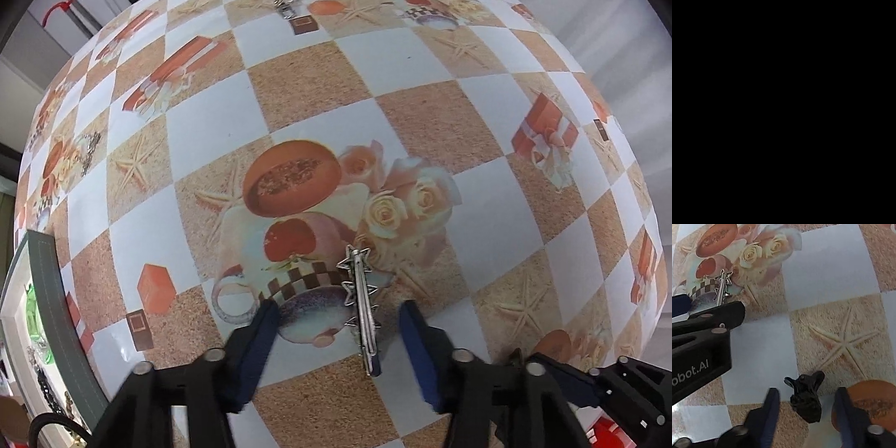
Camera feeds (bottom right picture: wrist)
how far is the spot at 883,274 from the silver hair clip located at 722,287 in real life
Around 128 mm, point to point.
What is the depth value of the spot at 821,294?
Roughly 132 mm from the viewpoint.
Is the spot at 884,273 further back in the scene than the silver hair clip located at 722,287? Reply YES or NO.
NO
which one is more distant the small black clip located at 807,396 or the spot at 707,295
Looks like the spot at 707,295.
How far is the spot at 777,227 from where the picture was taken?
I'd estimate 149 mm.
Please tell me the depth of the spot at 883,274 as seen from the camera.
Roughly 118 mm.
